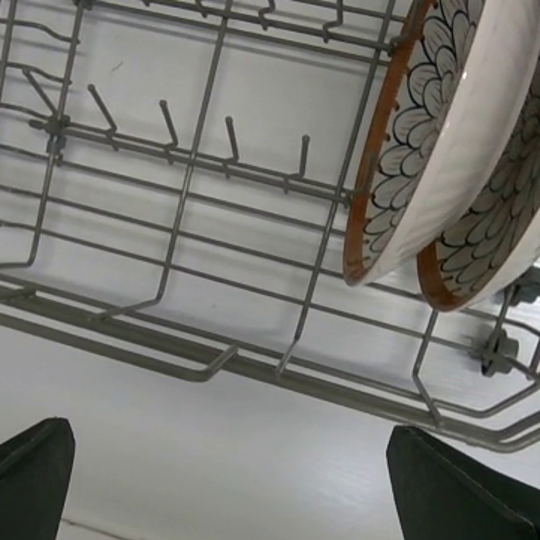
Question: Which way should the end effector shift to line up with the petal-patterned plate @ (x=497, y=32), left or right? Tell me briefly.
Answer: My answer: right.

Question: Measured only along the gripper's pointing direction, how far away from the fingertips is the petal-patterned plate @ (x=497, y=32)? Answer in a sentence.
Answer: I'd say 14.2 centimeters.

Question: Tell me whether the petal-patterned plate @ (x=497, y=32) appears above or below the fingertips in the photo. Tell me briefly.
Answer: The petal-patterned plate @ (x=497, y=32) appears above the fingertips in the photo.

